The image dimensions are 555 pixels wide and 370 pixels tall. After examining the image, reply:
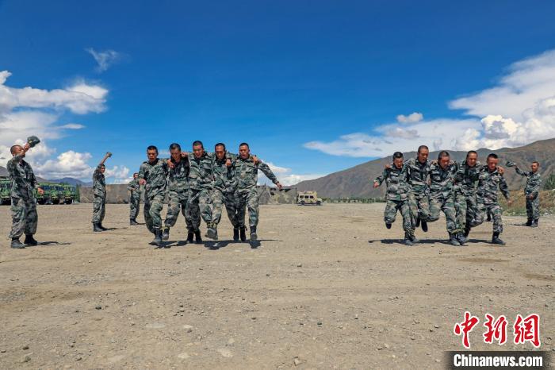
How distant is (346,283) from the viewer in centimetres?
514

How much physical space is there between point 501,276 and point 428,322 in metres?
2.68

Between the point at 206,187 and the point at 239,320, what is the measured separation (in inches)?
207

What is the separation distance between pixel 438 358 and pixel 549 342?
108cm

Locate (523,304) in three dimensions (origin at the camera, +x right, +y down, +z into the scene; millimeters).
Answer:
(2778, 1347, 4102)

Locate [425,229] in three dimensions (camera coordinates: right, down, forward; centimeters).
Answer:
(380, 115, 934)

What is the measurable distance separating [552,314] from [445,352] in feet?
5.64

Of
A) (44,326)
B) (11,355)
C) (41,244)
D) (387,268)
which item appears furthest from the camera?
(41,244)

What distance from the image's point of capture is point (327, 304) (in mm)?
4156

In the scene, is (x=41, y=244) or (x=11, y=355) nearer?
(x=11, y=355)

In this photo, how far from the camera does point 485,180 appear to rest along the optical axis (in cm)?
925

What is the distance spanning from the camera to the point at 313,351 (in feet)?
9.73

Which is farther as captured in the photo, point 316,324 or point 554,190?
point 554,190

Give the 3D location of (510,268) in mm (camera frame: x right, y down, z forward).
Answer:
(3881, 1395, 6062)

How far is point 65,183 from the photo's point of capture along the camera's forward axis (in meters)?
37.3

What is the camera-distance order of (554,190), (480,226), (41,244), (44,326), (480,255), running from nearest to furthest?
(44,326)
(480,255)
(41,244)
(480,226)
(554,190)

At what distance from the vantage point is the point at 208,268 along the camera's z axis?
606cm

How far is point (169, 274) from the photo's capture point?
5641 millimetres

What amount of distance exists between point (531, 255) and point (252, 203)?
5888 millimetres

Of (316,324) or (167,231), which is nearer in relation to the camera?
(316,324)

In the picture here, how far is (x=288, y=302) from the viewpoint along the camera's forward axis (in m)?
4.24

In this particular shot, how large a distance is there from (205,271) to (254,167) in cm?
345

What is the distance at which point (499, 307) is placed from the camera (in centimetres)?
400
